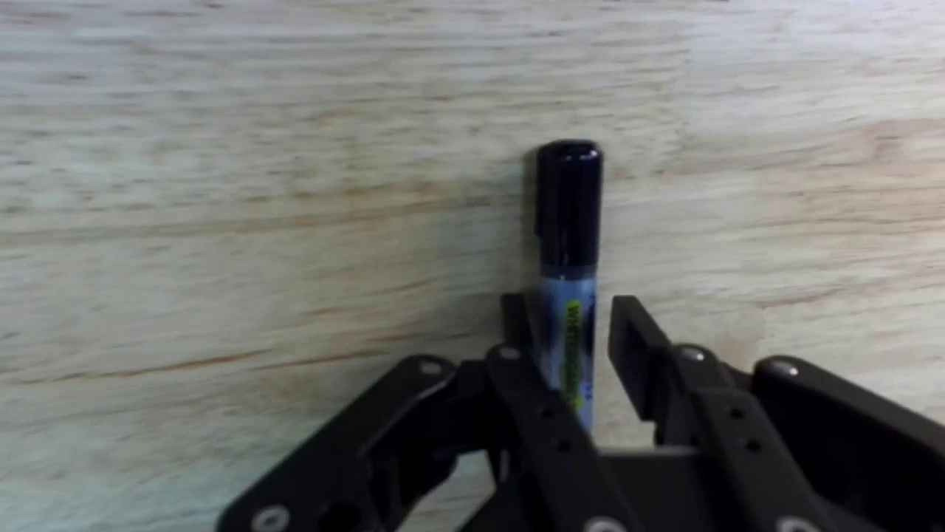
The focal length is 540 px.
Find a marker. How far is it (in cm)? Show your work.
Pixel: (569, 157)
Opposite edges: (538, 283), (595, 284)
Size in the image = √((595 − 538)² + (284 − 283)²) = 57 px
Actual size ≈ 1.6 cm
Depth = focal length × actual size ÷ size in the image = 540 × 1.6 ÷ 57 = 15.2 cm
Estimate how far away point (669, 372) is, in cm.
12.3
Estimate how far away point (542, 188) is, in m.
0.156
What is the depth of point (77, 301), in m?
0.148
